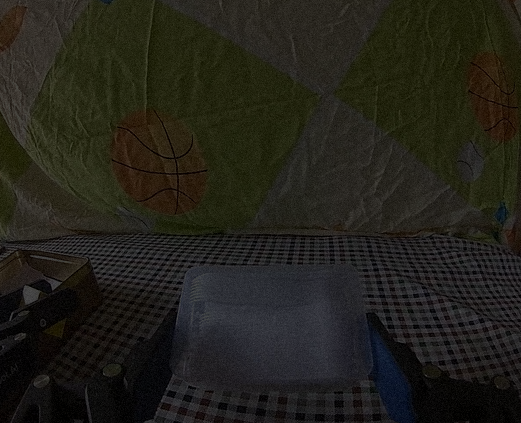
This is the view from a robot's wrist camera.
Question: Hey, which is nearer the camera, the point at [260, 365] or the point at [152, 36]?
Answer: point at [260, 365]

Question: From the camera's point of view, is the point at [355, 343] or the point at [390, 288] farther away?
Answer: point at [390, 288]

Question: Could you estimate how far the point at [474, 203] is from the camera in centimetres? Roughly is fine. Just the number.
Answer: 35

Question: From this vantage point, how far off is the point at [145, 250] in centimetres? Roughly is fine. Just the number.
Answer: 38

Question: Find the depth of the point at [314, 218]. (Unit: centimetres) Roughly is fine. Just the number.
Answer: 39

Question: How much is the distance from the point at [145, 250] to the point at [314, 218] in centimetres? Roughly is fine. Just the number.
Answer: 26

